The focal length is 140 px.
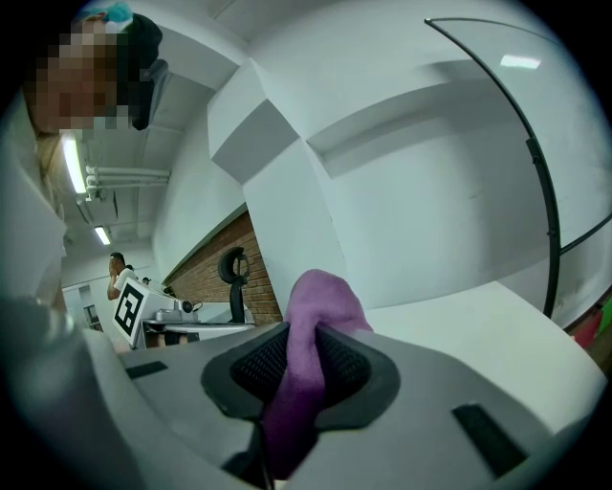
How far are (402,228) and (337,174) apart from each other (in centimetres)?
37.7

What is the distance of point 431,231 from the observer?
476 millimetres

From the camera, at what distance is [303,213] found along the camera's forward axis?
0.549 metres

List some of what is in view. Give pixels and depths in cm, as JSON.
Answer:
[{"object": "cloth", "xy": [309, 311], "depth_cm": 10.3}]

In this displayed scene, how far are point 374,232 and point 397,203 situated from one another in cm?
15.6

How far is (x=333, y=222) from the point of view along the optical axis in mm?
499

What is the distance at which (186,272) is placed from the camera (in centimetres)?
184.0

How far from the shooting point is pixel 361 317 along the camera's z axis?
0.115 m

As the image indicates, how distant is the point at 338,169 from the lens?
0.617m

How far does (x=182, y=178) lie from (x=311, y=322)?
202.3cm

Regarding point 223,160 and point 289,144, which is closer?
point 289,144

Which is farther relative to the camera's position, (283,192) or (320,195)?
(283,192)

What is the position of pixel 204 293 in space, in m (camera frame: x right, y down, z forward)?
(-1.338, 0.597, 1.625)

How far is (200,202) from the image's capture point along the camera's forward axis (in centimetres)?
107.0

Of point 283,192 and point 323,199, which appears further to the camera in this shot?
point 283,192

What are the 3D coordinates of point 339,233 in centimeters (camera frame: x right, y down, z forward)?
(12.5, -5.1, 51.9)

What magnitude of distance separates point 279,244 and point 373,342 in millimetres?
592

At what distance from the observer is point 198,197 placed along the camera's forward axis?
108.0cm
